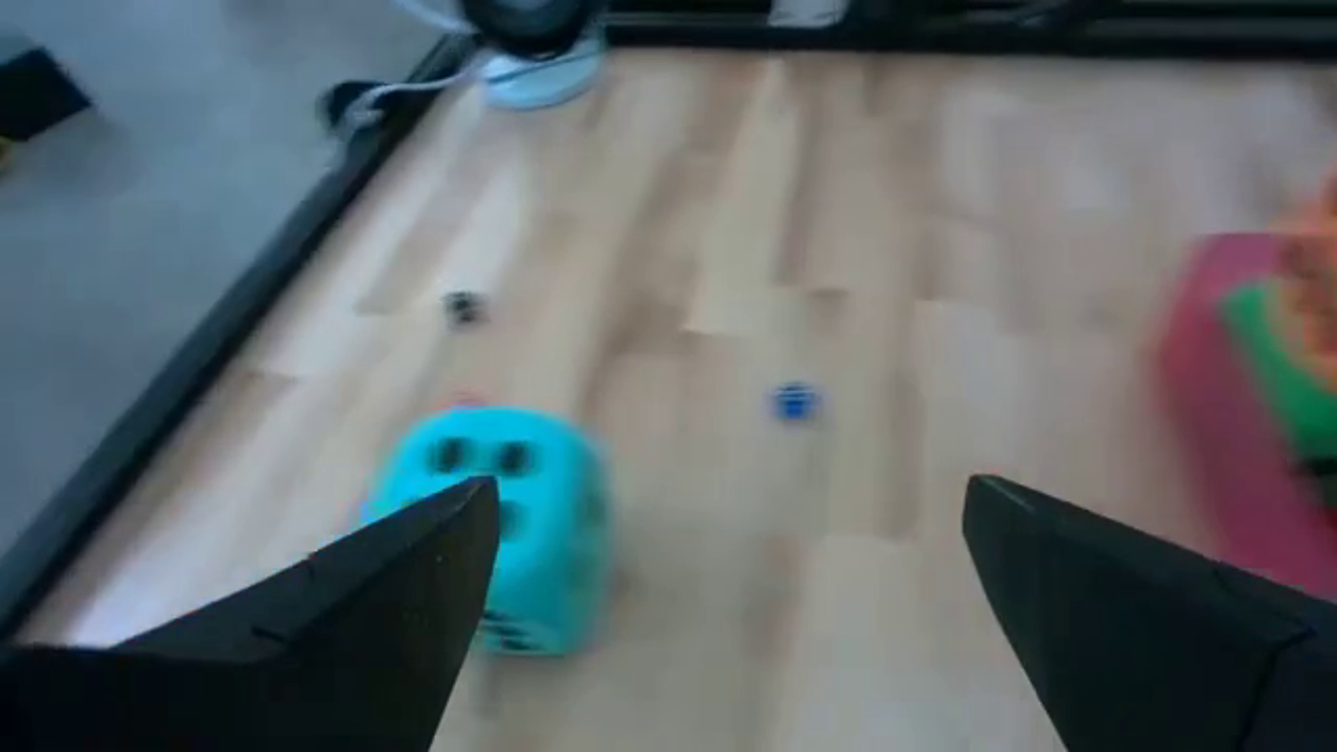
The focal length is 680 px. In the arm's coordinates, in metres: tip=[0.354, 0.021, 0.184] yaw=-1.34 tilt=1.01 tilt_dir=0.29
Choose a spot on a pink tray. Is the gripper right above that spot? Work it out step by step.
Pink tray: pixel (1279, 535)
Going straight down, the gripper lands at: (751, 736)
Error right in the picture ~ 0.202 m
Error up in the picture ~ 0.056 m
Picture right, in the arm's axes = (cos(yaw), sin(yaw)) = (cos(-1.34), sin(-1.34)) = (0.229, -0.973)
Picture up, in the arm's axes = (-sin(yaw), cos(yaw)) = (0.973, 0.229)
Move = error right * picture right + error up * picture up = 0.202 * (0.229, -0.973) + 0.056 * (0.973, 0.229) = (0.101, -0.184) m
New position = tip + move = (0.354, 0.021) + (0.101, -0.184) = (0.455, -0.163) m
Length of the move = sqrt(0.101**2 + (-0.184)**2) = 0.210 m
Lined up (within 0.02 m)? 0.210 >= 0.02, so no
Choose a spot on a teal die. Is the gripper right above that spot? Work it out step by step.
Teal die: pixel (512, 445)
Going straight down, the gripper lands at: (751, 736)
Error right in the picture ~ -0.086 m
Error up in the picture ~ 0.090 m
Picture right, in the arm's axes = (cos(yaw), sin(yaw)) = (cos(-1.34), sin(-1.34)) = (0.229, -0.973)
Picture up, in the arm's axes = (-sin(yaw), cos(yaw)) = (0.973, 0.229)
Move = error right * picture right + error up * picture up = -0.086 * (0.229, -0.973) + 0.090 * (0.973, 0.229) = (0.068, 0.104) m
New position = tip + move = (0.354, 0.021) + (0.068, 0.104) = (0.422, 0.125) m
Length of the move = sqrt(0.068**2 + 0.104**2) = 0.124 m
Lined up (within 0.02 m)? 0.124 >= 0.02, so no
